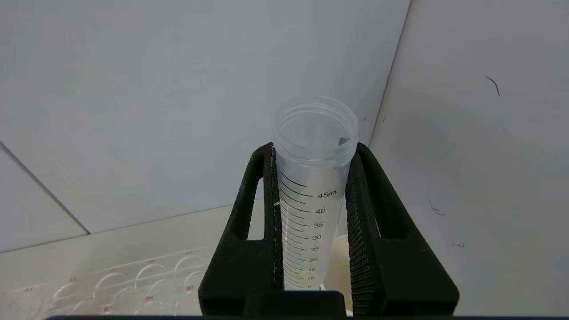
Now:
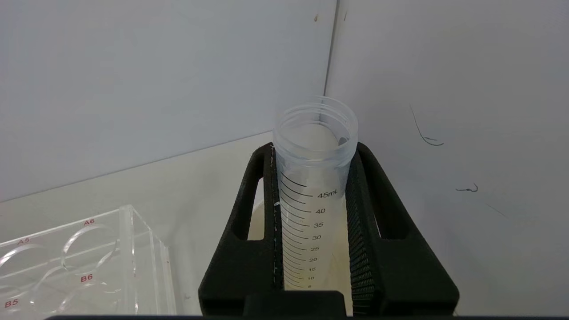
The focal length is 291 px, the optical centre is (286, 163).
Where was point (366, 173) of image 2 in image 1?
on the gripper
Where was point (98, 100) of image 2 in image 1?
[222, 165]
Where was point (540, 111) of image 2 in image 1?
[494, 209]
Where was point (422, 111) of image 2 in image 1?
[434, 193]
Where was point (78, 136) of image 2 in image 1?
[202, 185]
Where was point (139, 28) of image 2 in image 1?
[258, 127]
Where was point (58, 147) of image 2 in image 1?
[188, 191]
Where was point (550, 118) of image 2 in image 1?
[498, 214]
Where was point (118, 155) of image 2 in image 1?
[220, 198]
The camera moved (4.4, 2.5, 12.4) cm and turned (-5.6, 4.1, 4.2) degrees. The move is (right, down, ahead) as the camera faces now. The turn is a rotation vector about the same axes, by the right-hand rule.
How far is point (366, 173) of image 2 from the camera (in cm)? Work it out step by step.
Match in image 1: it moves with the camera, so can't triangulate
Depth by eye ≈ 11.5 cm
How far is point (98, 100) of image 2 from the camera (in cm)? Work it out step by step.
Match in image 1: (222, 165)
Lens distortion: small
Without the rotation = (222, 165) rotated by (5.6, -4.1, -4.2) degrees = (199, 142)
Disparity in x = 199 - 98 = 101 px
Pixels from centre = 199 - 286 = -87 px
Depth = (focal length × move right - pixels from centre × move ahead) / disparity = (291 × 4.4 - (-87) × 12.4) / 101 = (1280.4 - (-1078.8)) / 101 = 2359.2 / 101 = 23.4 cm
